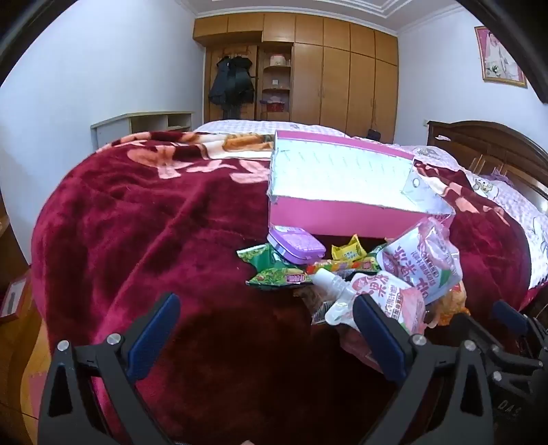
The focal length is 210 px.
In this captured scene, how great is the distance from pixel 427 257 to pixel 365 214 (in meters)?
0.094

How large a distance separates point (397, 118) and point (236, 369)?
3.496 meters

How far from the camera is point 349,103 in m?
2.376

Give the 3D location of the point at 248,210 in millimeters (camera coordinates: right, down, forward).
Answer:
(-21, -31, 278)

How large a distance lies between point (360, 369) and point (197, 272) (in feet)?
0.550

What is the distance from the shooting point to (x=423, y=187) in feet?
0.977

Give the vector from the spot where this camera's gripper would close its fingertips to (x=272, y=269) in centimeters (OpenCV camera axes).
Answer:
(0.7, -0.3, 5.1)

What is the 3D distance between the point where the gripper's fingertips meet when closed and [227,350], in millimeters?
55

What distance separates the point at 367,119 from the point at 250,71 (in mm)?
1959

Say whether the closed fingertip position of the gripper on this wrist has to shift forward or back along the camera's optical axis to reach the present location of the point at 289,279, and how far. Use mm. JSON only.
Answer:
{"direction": "forward", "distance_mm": 49}

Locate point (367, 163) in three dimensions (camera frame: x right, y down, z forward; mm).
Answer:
(189, -131, 339)

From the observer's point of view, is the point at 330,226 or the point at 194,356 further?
the point at 330,226

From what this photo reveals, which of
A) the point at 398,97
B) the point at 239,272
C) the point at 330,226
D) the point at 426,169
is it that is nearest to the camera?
the point at 239,272

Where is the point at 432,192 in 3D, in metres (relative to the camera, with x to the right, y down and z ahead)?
(0.292, -0.072, 0.276)

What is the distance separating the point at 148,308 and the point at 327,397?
154mm

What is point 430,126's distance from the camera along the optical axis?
158.4 cm

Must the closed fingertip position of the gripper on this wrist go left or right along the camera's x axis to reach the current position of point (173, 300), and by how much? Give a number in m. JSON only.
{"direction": "left", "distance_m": 0.048}

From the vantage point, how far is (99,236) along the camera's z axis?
20.1 cm

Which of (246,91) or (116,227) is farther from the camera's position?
(246,91)

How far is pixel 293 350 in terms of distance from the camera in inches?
5.31

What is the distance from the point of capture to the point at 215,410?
0.093 meters

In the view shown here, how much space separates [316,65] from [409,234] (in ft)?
10.227

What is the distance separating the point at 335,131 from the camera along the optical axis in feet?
3.283

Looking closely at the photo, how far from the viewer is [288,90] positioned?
2628 millimetres

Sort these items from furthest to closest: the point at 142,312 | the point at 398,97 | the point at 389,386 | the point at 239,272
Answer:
the point at 398,97, the point at 239,272, the point at 142,312, the point at 389,386

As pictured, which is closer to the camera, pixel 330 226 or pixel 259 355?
pixel 259 355

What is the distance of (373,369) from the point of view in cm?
11.5
